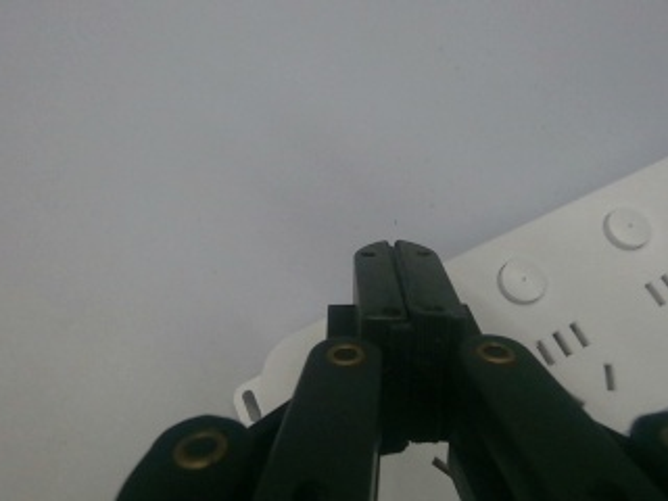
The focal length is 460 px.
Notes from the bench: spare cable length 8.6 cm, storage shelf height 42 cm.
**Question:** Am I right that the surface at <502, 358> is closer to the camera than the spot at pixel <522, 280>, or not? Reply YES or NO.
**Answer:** YES

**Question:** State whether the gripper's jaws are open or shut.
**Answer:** The gripper's jaws are shut.

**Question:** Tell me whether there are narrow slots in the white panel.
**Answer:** Yes, the white panel has several narrow slots in it.

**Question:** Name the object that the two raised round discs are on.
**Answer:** The white panel.

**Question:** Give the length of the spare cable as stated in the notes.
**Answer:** 8.6 cm

